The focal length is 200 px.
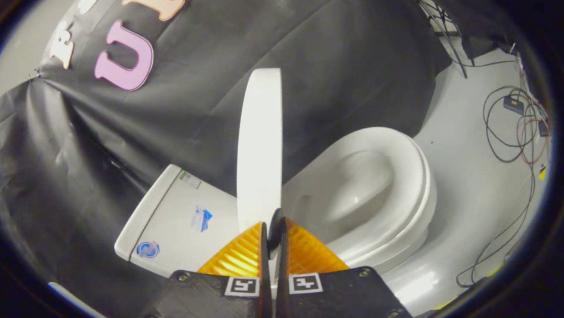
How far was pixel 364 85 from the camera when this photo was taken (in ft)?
1.93

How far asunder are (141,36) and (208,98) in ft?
1.37

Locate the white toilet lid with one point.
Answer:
(259,147)

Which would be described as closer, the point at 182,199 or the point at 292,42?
the point at 182,199

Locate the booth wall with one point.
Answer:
(302,46)

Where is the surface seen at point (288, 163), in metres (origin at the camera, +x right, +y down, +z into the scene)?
(0.026, 0.020, 0.768)

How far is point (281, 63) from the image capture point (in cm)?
55.3

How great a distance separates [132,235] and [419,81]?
99.4cm

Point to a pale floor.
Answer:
(470, 166)

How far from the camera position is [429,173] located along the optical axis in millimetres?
221

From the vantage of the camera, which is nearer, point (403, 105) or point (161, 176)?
point (161, 176)

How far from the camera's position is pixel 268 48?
52.4 cm

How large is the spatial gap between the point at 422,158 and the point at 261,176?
0.24 m

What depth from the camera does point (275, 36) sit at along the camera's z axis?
0.50m

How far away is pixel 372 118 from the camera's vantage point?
0.66m

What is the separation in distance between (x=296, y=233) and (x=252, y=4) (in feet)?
2.28

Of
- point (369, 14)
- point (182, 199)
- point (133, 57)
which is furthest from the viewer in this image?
point (133, 57)

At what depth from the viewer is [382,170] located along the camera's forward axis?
1.073ft

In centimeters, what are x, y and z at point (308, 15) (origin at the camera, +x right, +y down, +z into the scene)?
(9.4, -51.2, 45.2)

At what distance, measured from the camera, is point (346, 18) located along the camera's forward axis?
1.465 ft

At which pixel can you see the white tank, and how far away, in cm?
(176, 219), 32.7 cm
